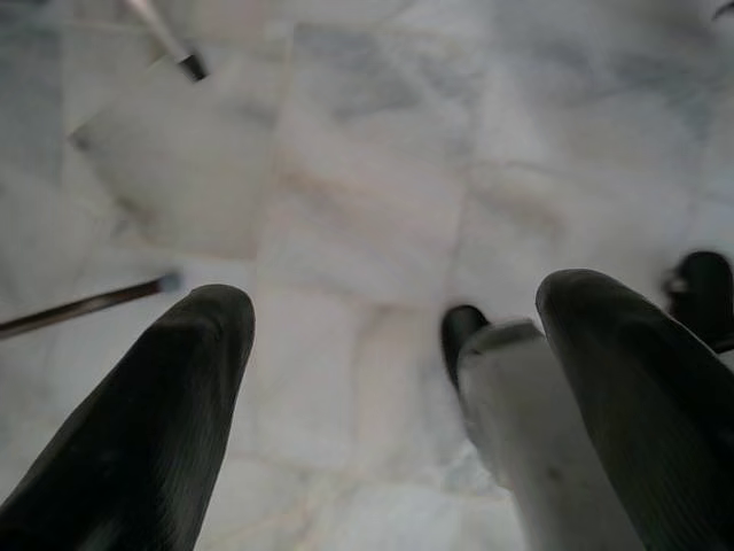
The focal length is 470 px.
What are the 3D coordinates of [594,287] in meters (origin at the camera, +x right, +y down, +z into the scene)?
(0.043, 0.002, 0.089)

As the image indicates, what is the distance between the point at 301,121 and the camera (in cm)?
62.7

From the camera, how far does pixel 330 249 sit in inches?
24.81

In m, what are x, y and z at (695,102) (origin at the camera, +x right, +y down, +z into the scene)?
(0.406, -0.218, 0.583)

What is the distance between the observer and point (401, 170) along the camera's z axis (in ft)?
2.024

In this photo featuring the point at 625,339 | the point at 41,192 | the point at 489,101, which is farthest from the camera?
the point at 41,192

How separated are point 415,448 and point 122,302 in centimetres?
43.8

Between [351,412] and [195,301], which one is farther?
[351,412]

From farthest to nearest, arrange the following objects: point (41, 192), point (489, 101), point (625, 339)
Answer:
1. point (41, 192)
2. point (489, 101)
3. point (625, 339)

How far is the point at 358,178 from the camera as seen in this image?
62.3 cm

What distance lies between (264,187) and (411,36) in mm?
277

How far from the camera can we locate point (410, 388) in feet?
2.058

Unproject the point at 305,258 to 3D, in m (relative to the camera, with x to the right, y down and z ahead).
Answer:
(-0.088, -0.024, 0.634)

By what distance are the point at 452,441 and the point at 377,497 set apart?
129 millimetres

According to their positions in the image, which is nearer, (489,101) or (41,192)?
(489,101)

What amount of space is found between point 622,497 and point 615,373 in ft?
0.067

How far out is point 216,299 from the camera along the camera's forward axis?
0.089m

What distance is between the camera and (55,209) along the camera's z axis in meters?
0.750

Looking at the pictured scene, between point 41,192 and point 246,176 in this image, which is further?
point 41,192

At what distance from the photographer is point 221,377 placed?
3.17 inches

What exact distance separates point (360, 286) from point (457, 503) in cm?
31.8

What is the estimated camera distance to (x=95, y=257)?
0.715 meters

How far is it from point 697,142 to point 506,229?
0.257 meters
